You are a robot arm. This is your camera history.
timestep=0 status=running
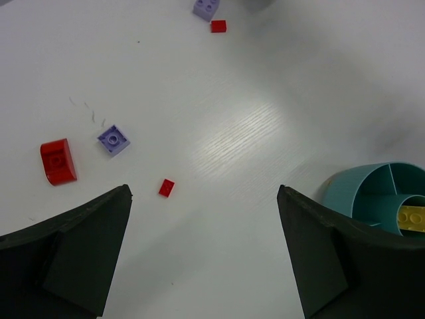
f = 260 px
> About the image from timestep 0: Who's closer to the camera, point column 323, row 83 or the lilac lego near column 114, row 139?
The lilac lego near column 114, row 139, it seems.
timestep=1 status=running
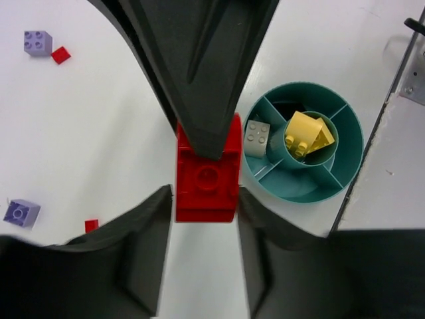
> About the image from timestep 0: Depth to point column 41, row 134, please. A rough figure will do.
376 millimetres or so.
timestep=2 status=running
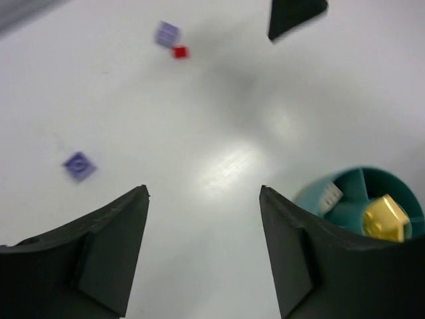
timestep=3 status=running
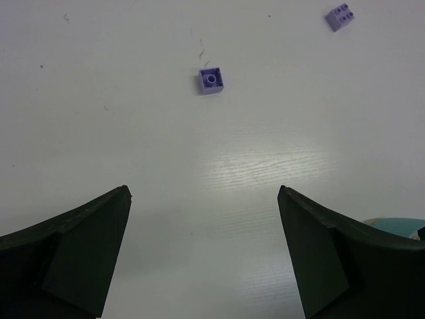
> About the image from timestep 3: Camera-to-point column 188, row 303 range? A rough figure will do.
It's roughly 362 millimetres from the lens.
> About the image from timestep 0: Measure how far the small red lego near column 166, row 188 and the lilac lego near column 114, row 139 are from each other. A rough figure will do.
approx 104 millimetres
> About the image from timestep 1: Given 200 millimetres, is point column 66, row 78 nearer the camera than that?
No.
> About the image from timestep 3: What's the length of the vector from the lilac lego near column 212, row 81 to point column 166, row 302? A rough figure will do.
I get 323 millimetres.
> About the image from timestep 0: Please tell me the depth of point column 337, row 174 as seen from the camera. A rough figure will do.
Around 432 millimetres.
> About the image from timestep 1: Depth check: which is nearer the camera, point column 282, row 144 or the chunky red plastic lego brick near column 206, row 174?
The nearer one is the chunky red plastic lego brick near column 206, row 174.
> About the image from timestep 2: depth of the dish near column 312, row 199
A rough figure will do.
Close to 344 millimetres.
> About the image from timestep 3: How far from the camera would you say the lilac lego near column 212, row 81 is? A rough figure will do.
393 millimetres from the camera.
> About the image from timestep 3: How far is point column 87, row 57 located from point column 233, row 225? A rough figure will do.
Just about 328 millimetres.
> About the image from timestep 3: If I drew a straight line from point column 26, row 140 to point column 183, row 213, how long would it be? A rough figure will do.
It's about 241 millimetres.
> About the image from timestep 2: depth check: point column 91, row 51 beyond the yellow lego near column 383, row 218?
Yes.
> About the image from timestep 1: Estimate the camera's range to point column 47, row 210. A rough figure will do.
Roughly 392 millimetres.
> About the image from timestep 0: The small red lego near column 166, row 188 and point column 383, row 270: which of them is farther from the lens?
The small red lego near column 166, row 188 is further away.
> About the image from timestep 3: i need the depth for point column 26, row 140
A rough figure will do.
Close to 355 millimetres.
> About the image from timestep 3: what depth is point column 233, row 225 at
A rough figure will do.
Close to 384 millimetres.
